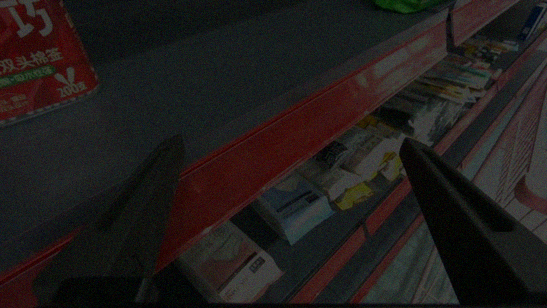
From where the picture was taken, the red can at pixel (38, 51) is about 16 cm away.
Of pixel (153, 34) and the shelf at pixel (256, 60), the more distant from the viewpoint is pixel (153, 34).
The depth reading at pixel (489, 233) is 8 cm.
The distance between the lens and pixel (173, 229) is 15 cm.
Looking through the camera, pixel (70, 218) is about 13 cm away.
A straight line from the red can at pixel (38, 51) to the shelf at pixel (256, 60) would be 14 cm long.
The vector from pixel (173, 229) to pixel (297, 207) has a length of 43 cm.
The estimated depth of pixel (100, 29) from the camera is 29 cm.
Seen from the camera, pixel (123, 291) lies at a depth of 6 cm.
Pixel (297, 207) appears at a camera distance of 56 cm.
